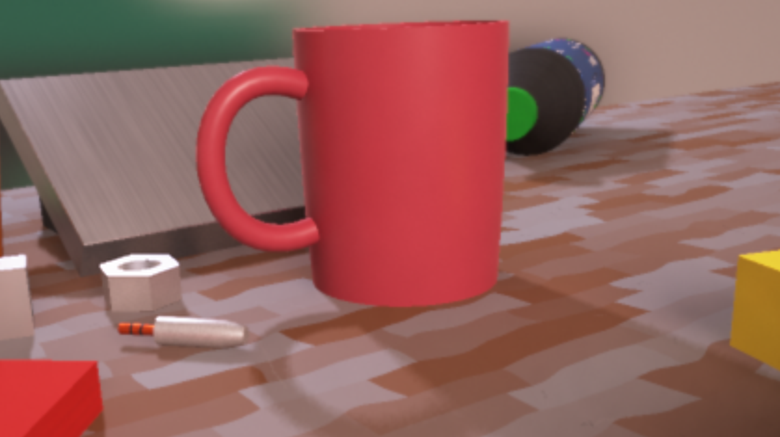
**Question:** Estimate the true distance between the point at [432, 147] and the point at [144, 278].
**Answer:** 0.11 meters.

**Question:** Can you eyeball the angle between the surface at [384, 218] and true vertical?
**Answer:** 2°.

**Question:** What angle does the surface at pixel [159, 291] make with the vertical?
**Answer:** 1°.

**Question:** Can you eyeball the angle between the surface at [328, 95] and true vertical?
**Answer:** 1°.

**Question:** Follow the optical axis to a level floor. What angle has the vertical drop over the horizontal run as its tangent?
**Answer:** 13°.

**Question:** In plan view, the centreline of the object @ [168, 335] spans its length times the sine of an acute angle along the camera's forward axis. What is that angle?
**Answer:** 11°.

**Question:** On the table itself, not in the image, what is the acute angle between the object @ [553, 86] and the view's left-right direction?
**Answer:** 72°.

